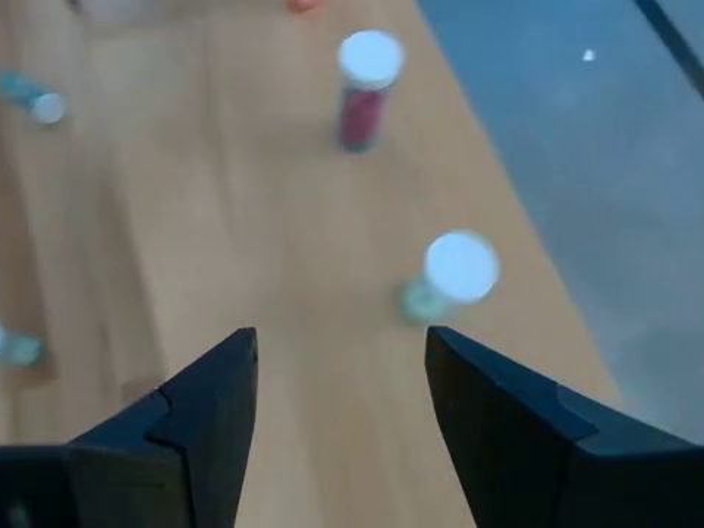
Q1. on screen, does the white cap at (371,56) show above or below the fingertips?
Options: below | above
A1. above

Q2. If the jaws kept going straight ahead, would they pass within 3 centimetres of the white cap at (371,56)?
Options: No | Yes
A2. No

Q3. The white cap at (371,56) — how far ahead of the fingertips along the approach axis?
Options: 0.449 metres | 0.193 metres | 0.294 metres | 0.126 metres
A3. 0.126 metres

